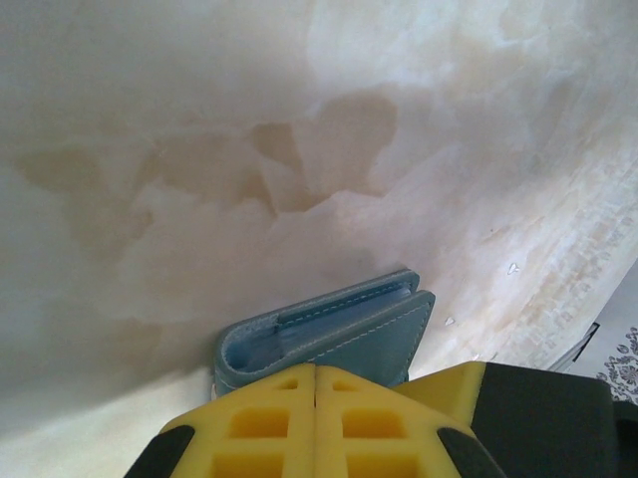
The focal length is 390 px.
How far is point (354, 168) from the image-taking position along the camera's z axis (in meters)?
0.094

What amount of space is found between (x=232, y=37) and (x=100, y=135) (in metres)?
0.026

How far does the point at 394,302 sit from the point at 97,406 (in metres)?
0.081

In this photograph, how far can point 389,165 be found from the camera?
0.334 ft

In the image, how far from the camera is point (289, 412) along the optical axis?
69 mm

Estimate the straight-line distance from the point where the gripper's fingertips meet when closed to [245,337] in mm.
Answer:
20

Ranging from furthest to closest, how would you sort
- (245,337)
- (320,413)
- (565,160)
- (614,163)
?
(614,163) > (565,160) > (245,337) > (320,413)

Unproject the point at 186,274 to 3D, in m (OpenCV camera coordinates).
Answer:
(-0.025, 0.006, 0.079)

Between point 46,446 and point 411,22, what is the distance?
116 millimetres

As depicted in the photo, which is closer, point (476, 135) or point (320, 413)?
point (320, 413)

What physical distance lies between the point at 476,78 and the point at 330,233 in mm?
59

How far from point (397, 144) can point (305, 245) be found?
0.035 metres

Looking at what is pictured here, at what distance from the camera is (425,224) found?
0.418 feet

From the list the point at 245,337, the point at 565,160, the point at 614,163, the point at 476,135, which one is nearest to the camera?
the point at 245,337

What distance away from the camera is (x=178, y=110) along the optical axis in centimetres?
6.2

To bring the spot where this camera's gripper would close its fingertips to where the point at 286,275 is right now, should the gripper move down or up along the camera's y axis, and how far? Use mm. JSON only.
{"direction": "up", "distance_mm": 26}

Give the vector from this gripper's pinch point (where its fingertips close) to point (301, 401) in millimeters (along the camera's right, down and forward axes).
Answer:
(-3, -5, -22)

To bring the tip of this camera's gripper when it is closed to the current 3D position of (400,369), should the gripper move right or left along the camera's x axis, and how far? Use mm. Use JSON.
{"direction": "right", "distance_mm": 29}

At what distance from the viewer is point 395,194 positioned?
11.0 cm

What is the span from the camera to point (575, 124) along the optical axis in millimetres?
165

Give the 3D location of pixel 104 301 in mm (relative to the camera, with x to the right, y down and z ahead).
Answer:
(-38, 11, 71)

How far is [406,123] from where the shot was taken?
9.8cm

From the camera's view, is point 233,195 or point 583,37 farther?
point 583,37

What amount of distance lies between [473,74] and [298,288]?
74 millimetres

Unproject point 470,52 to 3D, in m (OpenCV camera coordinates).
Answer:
(0.040, -0.049, 0.100)

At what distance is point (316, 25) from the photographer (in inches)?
2.75

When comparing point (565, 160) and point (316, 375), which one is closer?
point (316, 375)
